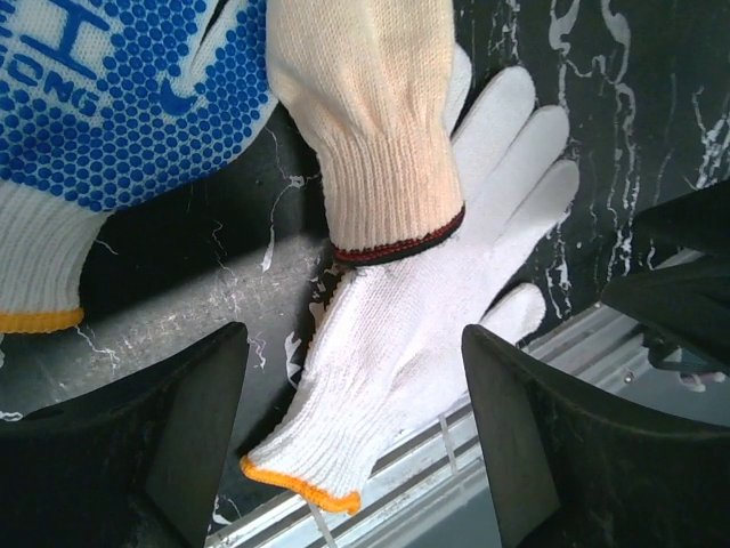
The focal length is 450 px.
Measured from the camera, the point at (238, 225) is 7 in away.
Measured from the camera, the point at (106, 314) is 6 in away.
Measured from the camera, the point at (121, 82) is 5 in away.
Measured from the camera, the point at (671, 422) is 3 in away.
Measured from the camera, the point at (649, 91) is 11 in away.
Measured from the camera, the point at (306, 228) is 7 in away.
